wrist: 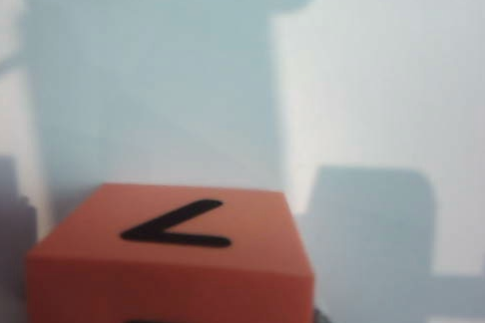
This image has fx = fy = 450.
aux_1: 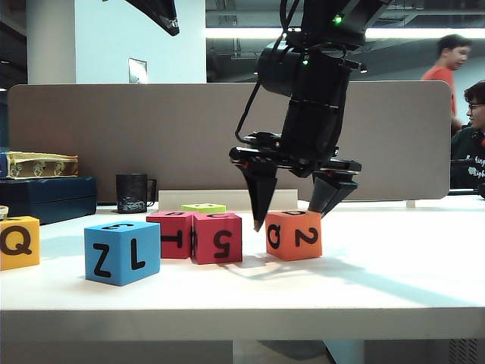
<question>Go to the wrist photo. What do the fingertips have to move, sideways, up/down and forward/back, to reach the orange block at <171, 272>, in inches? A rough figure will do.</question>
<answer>Right: 0 inches, up: 1 inch, back: 1 inch.</answer>
